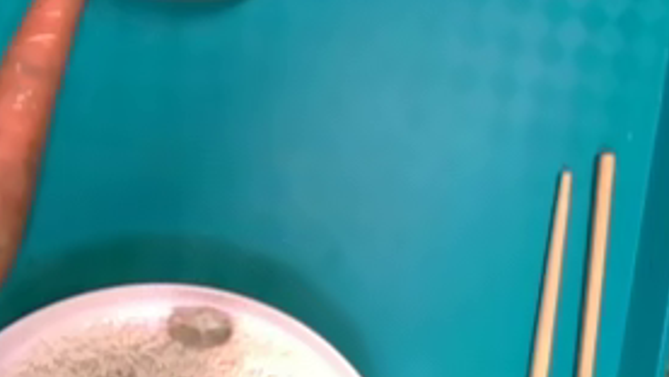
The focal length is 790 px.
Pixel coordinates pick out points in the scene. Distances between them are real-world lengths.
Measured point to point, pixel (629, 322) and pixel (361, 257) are 4.9 in apart.
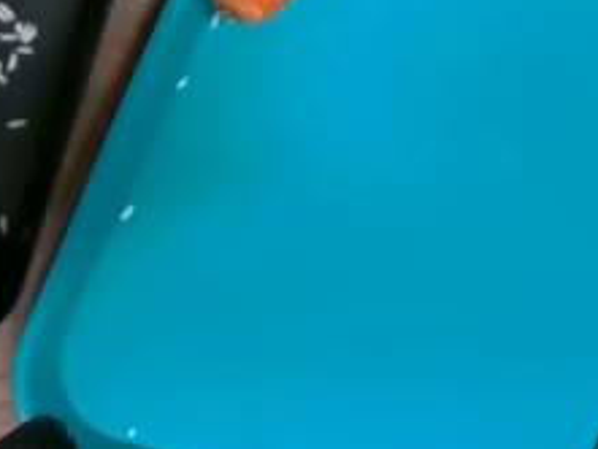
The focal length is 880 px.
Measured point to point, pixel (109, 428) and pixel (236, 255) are 3.2 in apart.
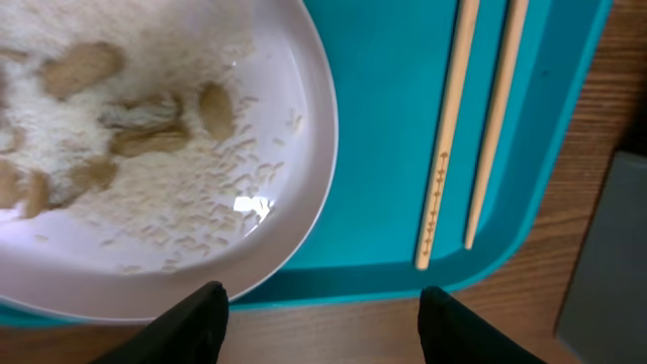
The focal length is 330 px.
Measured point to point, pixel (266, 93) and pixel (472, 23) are 3.6 in apart.
